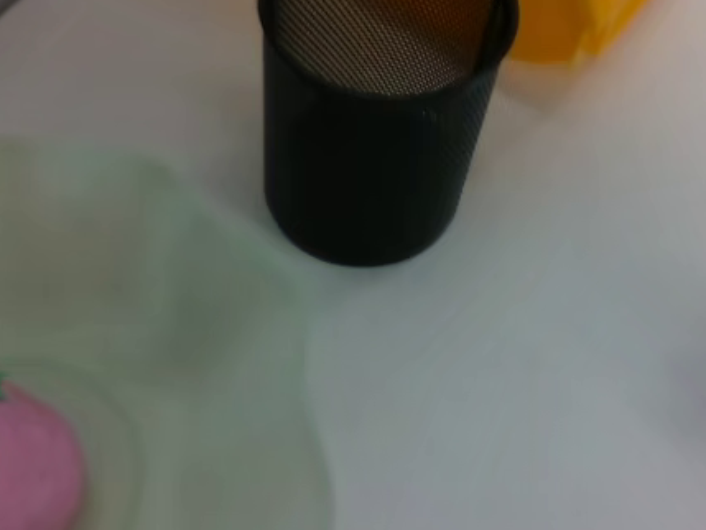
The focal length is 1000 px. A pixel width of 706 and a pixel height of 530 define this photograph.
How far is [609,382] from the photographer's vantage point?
0.38 m

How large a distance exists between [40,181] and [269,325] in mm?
100

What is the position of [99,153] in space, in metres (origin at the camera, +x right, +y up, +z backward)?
(-0.090, 0.039, -0.350)

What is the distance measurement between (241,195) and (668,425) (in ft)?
0.60

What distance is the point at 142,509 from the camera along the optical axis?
1.121 ft

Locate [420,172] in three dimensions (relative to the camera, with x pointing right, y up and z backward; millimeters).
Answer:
(23, 32, -344)

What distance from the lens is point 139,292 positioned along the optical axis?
0.36m

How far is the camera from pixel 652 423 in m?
0.37

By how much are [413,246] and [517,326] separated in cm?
5.0

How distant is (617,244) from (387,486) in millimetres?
138

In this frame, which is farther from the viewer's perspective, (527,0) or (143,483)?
(527,0)

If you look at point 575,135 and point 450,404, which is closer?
point 450,404

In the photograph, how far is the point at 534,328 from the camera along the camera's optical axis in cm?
38.7

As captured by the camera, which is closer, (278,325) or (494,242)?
(278,325)

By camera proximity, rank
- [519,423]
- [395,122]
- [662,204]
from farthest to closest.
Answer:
[662,204] > [519,423] > [395,122]

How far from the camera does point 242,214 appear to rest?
1.322 ft

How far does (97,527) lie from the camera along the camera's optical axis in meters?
0.34

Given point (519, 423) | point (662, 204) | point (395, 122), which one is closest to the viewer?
point (395, 122)

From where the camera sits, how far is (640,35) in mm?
462

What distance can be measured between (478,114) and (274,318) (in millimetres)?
96

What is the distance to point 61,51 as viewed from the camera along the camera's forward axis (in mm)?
438

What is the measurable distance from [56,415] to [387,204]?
0.13 metres

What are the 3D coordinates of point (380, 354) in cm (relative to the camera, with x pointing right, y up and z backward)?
(1.0, -3.4, -37.7)
